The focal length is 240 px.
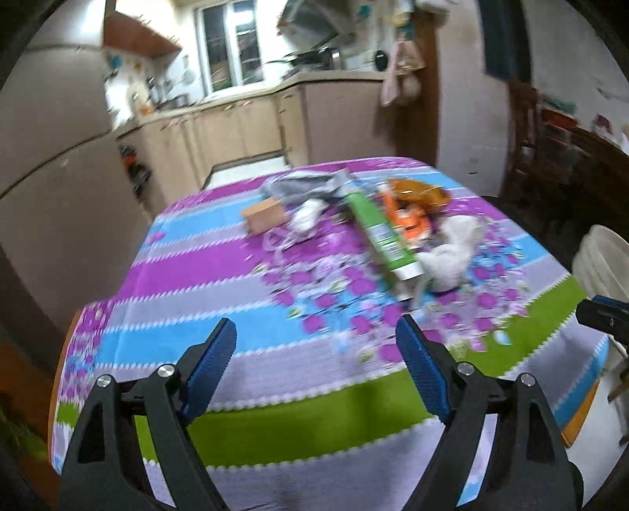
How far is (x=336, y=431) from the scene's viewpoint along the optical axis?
0.126 metres

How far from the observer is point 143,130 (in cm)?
83.8

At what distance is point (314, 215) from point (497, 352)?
0.816ft

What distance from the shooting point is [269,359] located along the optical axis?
0.567 feet

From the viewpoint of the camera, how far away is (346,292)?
0.722 feet

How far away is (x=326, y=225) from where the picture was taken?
0.310 m

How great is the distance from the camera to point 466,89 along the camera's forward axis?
79.7cm

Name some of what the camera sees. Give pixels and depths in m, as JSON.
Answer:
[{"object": "green carton", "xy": [383, 232], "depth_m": 0.228}, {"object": "orange wrapper", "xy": [412, 197], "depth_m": 0.290}, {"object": "small brown box", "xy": [264, 215], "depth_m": 0.296}, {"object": "striped tablecloth", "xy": [220, 275], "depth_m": 0.254}]

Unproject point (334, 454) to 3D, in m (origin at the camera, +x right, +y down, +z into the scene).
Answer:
(0.011, 0.121, 0.114)

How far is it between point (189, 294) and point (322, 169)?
37.2cm

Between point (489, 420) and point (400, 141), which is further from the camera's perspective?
point (400, 141)

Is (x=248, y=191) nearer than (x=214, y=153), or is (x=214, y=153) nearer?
(x=248, y=191)

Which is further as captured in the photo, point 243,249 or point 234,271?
point 243,249

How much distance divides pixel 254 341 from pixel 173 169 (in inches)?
59.26

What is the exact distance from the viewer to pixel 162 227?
0.365m

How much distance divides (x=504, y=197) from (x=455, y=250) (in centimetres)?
159.2

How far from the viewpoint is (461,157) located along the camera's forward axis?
1.046 meters

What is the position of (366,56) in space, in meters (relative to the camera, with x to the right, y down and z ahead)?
(0.336, -1.371, 1.165)
